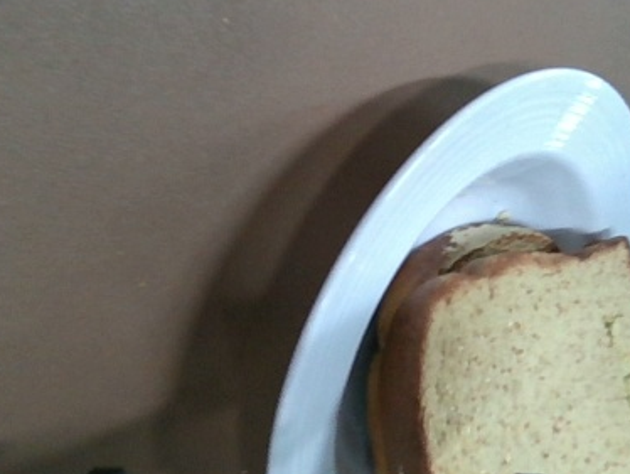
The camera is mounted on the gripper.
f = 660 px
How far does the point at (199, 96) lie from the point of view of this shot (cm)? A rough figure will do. 17 centimeters
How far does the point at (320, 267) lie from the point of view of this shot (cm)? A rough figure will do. 21 centimeters
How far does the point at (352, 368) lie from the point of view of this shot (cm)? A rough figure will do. 22 centimeters
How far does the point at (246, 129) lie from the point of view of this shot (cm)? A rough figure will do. 18 centimeters
